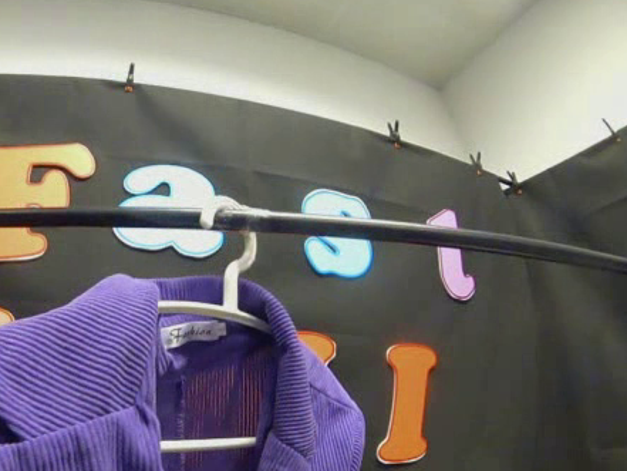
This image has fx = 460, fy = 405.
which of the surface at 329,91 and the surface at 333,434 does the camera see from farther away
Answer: The surface at 329,91.
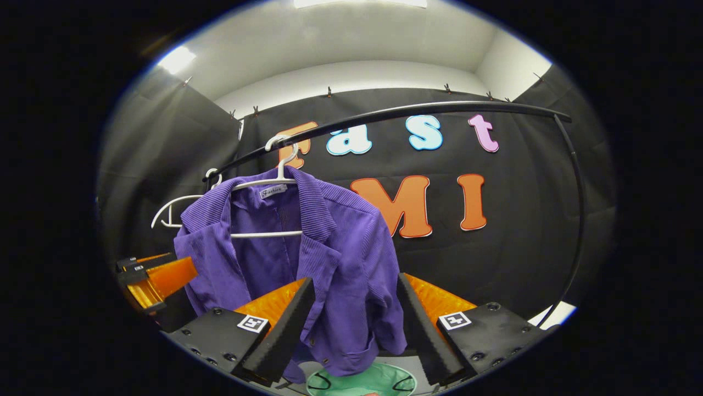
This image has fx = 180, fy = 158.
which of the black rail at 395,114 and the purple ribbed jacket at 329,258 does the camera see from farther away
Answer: The purple ribbed jacket.
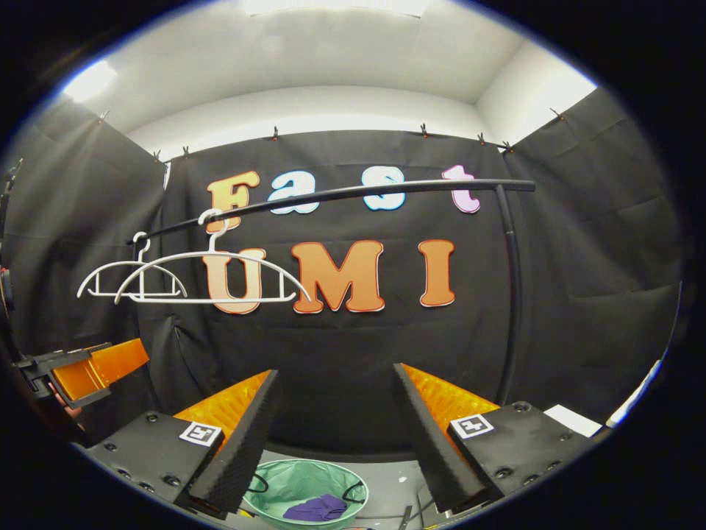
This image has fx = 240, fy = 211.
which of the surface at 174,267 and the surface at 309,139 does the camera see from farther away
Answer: The surface at 309,139.
